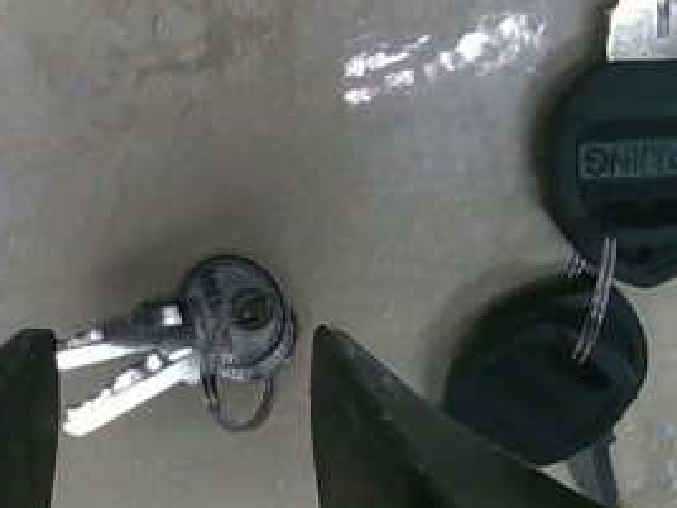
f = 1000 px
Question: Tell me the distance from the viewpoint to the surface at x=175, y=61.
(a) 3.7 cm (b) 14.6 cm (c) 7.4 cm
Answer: b

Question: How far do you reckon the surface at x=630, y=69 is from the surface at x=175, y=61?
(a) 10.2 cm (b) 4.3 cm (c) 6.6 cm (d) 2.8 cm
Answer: c

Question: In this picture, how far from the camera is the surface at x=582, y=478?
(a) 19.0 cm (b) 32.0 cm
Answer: a

